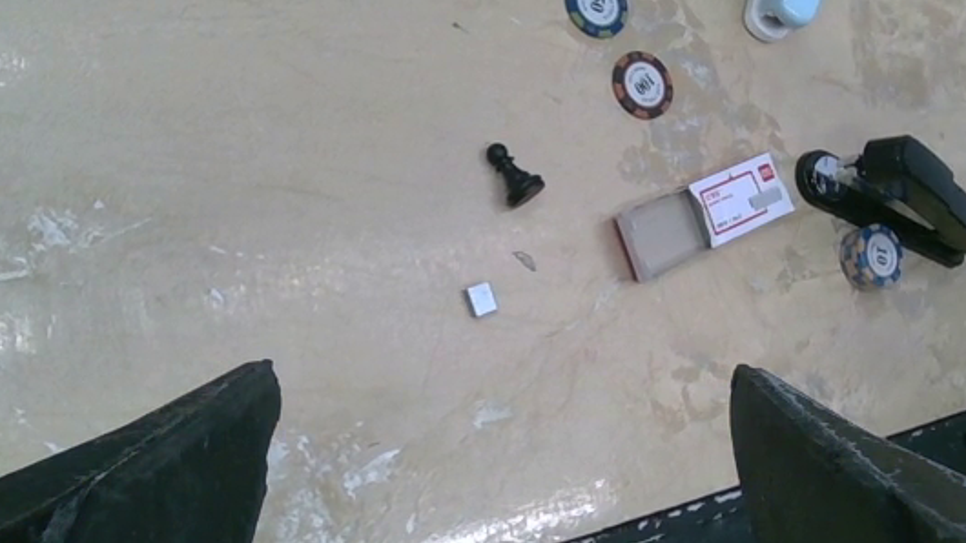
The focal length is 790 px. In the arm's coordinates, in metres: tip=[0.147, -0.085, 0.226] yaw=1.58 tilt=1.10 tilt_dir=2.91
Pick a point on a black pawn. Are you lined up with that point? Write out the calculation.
Black pawn: at (525, 184)
Spot straight below the gripper: (308, 396)
Gap right in the image ≈ 0.096 m
Gap up in the image ≈ 0.104 m
Image right, in the arm's axes = (cos(yaw), sin(yaw)) = (cos(1.58), sin(1.58)) = (-0.009, 1.000)
Image up, in the arm's axes = (-sin(yaw), cos(yaw)) = (-1.000, -0.009)
Move = gap right · image right + gap up · image up = 0.096 · (-0.009, 1.000) + 0.104 · (-1.000, -0.009) = (-0.105, 0.095) m
Target = tip + move = (0.147, -0.085) + (-0.105, 0.095) = (0.042, 0.010) m
Distance to move = √((-0.105)² + 0.095²) = 0.142 m
Lined up (within 0.02 m)? 0.142 ≥ 0.02, so no
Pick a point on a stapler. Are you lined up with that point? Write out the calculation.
Stapler: at (890, 188)
Spot straight below the gripper: (308, 396)
Gap right in the image ≈ 0.326 m
Gap up in the image ≈ 0.127 m
Image right, in the arm's axes = (cos(yaw), sin(yaw)) = (cos(1.58), sin(1.58)) = (-0.009, 1.000)
Image up, in the arm's axes = (-sin(yaw), cos(yaw)) = (-1.000, -0.009)
Move = gap right · image right + gap up · image up = 0.326 · (-0.009, 1.000) + 0.127 · (-1.000, -0.009) = (-0.130, 0.325) m
Target = tip + move = (0.147, -0.085) + (-0.130, 0.325) = (0.017, 0.240) m
Distance to move = √((-0.130)² + 0.325²) = 0.350 m
Lined up (within 0.02 m)? 0.350 ≥ 0.02, so no
